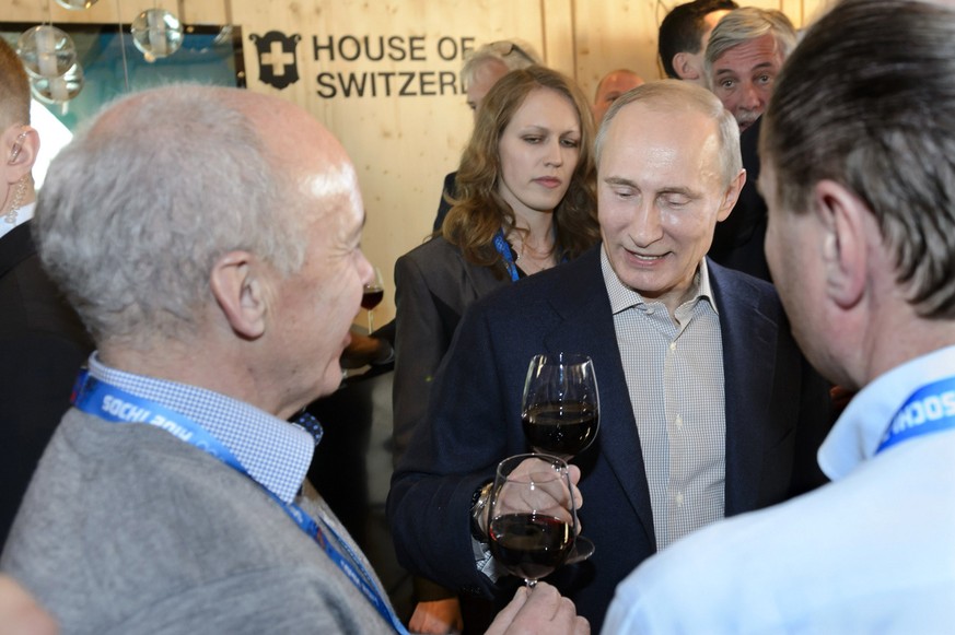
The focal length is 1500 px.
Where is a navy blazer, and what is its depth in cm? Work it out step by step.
Position in the image: (614, 462)
Edge pixels: (394, 475), (820, 377)
Apparent span = √((820 - 394)² + (475 - 377)²) = 437 px
True span ≈ 49.4 cm
Distance from the camera = focal length × true span / apparent span = 1500 × 49.4 / 437 = 169.6 cm
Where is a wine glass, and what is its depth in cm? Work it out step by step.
Position in the image: (532, 516)
Edge pixels: (530, 586), (533, 455)
Apparent span = √((533 - 530)² + (586 - 455)²) = 131 px
True span ≈ 12.3 cm
Distance from the camera = focal length × true span / apparent span = 1500 × 12.3 / 131 = 140.8 cm
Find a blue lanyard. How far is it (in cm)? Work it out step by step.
Position in the image: (207, 443)
Edge pixels: (82, 371), (404, 626)
Apparent span = √((404 - 82)² + (626 - 371)²) = 411 px
True span ≈ 32.5 cm
Distance from the camera = focal length × true span / apparent span = 1500 × 32.5 / 411 = 118.6 cm
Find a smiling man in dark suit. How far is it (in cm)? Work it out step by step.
Position in the image: (642, 364)
Edge pixels: (493, 591), (734, 124)
Apparent span = √((734 - 493)² + (591 - 124)²) = 526 px
True span ≈ 59.9 cm
Distance from the camera = focal length × true span / apparent span = 1500 × 59.9 / 526 = 170.8 cm
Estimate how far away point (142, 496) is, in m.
1.12
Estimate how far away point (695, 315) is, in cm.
175.7
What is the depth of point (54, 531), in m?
1.11
